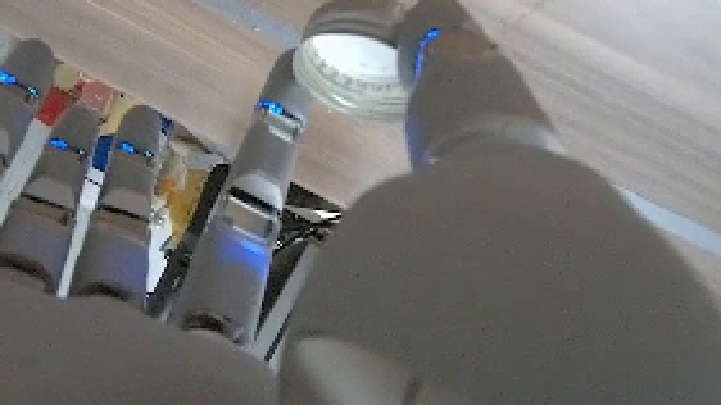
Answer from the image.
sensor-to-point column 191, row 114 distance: 46.0 cm.
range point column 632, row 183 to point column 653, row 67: 8.6 cm.
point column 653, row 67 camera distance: 21.2 cm.
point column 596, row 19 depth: 20.0 cm.
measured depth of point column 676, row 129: 24.1 cm.
